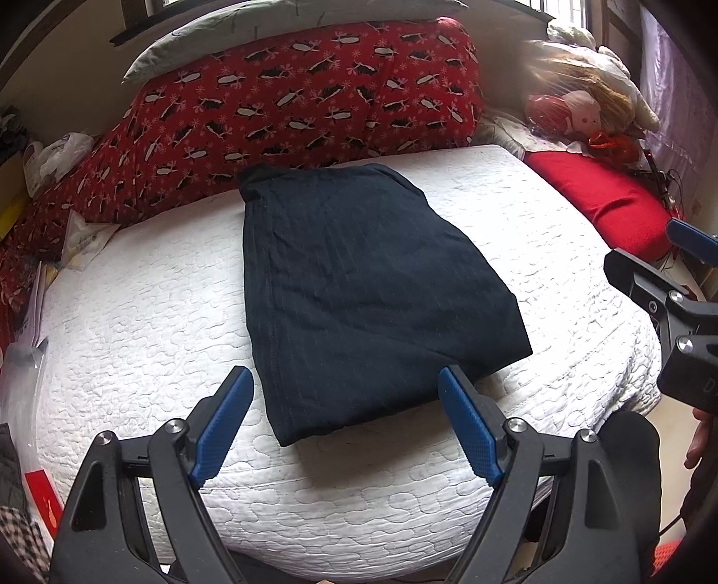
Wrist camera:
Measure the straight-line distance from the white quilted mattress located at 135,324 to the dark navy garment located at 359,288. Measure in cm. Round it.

32

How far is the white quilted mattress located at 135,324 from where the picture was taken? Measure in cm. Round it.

30

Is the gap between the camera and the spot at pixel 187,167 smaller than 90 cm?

Yes

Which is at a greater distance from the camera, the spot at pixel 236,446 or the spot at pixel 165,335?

spot at pixel 165,335

